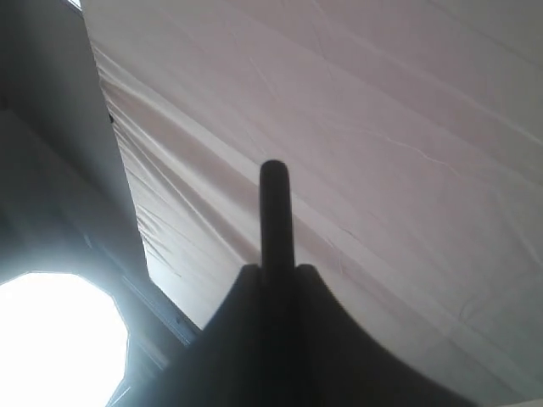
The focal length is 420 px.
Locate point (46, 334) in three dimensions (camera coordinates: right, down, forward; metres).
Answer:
(-1.272, 0.846, 2.396)

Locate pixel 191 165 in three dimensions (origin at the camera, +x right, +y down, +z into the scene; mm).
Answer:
(-180, -46, 955)

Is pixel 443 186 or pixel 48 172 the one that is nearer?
pixel 443 186

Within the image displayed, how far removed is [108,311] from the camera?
2.590 m

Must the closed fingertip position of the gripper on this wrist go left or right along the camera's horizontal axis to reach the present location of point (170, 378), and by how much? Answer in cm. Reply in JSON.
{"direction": "left", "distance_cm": 1.8}

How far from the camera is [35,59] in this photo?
2.136 meters

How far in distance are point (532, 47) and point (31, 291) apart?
8.925ft

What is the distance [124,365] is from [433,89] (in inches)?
104.44

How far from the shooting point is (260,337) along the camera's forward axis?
3.27 inches

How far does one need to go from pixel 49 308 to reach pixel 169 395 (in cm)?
277.6

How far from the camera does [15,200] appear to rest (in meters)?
3.247

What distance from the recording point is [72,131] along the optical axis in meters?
2.410

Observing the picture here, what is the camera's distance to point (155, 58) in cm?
76.0

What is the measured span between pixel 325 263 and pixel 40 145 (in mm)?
2987

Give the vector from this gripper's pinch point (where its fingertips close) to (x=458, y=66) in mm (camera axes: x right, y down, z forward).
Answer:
(171, -143, 266)

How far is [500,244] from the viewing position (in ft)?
1.573

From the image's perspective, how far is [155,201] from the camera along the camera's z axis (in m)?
1.335

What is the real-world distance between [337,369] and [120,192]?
2.607 meters

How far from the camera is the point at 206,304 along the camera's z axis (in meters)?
1.764

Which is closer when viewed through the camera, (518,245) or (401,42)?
(401,42)

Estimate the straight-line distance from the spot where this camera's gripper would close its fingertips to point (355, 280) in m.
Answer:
0.669

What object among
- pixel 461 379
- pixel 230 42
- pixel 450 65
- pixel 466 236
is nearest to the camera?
pixel 450 65

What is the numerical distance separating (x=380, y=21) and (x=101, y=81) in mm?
803

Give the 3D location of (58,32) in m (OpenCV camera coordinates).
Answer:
(-0.880, -0.635, 1.751)

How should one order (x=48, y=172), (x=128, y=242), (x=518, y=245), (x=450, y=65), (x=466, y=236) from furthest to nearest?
(x=48, y=172), (x=128, y=242), (x=466, y=236), (x=518, y=245), (x=450, y=65)

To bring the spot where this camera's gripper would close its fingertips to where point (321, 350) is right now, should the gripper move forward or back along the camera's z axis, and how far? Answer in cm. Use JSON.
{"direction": "back", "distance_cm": 4.4}

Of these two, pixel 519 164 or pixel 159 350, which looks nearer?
pixel 519 164
